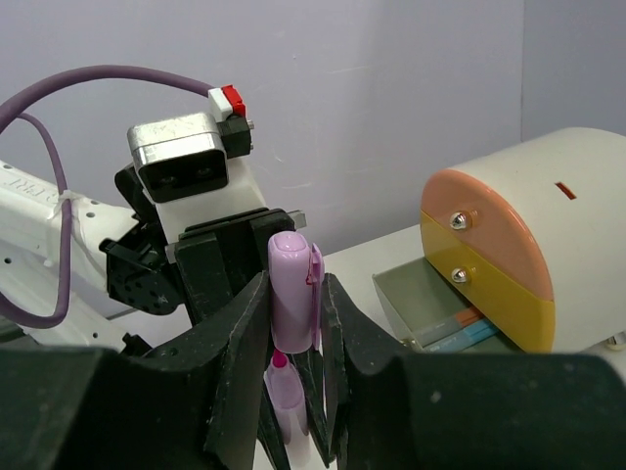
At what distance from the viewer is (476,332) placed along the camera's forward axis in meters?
0.493

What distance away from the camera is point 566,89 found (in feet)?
2.126

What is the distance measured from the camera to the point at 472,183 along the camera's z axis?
37.7 cm

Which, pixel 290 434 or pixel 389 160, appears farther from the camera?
pixel 389 160

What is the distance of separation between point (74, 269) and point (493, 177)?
0.396 m

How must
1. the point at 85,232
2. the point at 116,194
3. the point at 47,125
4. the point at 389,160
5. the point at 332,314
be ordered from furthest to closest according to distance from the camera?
1. the point at 389,160
2. the point at 116,194
3. the point at 47,125
4. the point at 85,232
5. the point at 332,314

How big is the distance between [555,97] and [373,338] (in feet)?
2.550

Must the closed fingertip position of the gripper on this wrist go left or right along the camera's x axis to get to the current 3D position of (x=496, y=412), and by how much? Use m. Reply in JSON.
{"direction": "right", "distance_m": 0.021}

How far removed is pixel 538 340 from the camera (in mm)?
356

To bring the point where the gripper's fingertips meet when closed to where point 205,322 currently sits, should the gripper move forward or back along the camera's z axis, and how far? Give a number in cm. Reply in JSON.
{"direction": "back", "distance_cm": 5.5}

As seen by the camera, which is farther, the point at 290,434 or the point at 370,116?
the point at 370,116

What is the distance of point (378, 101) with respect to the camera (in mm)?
708

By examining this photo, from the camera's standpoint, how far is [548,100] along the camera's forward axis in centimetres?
69.5

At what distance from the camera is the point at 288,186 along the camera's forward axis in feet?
2.471

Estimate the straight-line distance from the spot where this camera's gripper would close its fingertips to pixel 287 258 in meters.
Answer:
0.026

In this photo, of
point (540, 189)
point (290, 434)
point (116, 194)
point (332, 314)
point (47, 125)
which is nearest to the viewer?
point (332, 314)

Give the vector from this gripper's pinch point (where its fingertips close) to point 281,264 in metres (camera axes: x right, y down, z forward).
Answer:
(-0.004, -0.009, -0.022)

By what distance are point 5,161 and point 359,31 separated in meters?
0.622

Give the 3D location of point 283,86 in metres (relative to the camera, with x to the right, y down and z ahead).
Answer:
(-0.052, -0.268, 0.664)

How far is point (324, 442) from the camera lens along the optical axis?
0.176 meters

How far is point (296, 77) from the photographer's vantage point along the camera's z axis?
2.168ft

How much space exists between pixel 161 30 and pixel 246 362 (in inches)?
25.33

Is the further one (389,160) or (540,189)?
(389,160)

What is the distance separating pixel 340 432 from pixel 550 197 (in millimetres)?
354

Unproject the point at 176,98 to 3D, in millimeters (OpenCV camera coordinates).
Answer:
(-223, -233, 622)

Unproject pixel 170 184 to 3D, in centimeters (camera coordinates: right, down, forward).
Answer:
(-7.2, -2.8, 19.3)

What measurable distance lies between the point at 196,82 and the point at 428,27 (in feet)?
1.937
